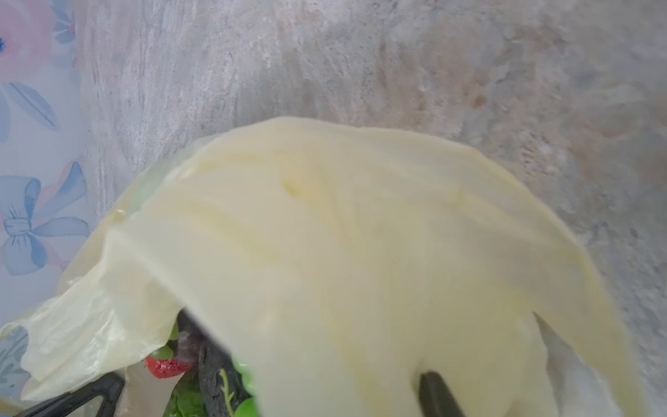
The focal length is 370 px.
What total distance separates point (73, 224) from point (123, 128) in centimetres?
29.8

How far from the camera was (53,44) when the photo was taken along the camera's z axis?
2.015ft

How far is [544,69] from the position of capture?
0.12m

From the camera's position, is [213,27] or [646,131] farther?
[213,27]

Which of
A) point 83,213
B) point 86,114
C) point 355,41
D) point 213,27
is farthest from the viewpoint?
point 83,213

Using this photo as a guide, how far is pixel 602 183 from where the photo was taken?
0.11m

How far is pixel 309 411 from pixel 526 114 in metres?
0.12

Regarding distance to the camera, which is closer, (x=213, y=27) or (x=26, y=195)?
(x=213, y=27)

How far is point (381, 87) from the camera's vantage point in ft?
0.57

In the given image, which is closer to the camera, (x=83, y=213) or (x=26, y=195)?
(x=26, y=195)

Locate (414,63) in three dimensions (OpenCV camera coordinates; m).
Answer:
(0.037, -0.061, 0.160)

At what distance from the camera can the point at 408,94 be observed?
164 mm

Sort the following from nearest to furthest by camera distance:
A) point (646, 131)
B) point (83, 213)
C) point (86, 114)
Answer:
1. point (646, 131)
2. point (86, 114)
3. point (83, 213)

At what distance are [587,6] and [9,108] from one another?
2.442ft

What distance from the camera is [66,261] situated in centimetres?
66.2

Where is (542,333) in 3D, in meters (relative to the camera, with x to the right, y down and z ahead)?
(0.076, 0.041, 0.130)

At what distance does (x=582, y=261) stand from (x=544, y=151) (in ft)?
0.12

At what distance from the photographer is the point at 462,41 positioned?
0.14 metres

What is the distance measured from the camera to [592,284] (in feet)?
0.39

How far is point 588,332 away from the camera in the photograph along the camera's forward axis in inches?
4.72

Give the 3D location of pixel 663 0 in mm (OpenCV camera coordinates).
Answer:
(97, -57, 96)

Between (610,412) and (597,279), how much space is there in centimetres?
4.2
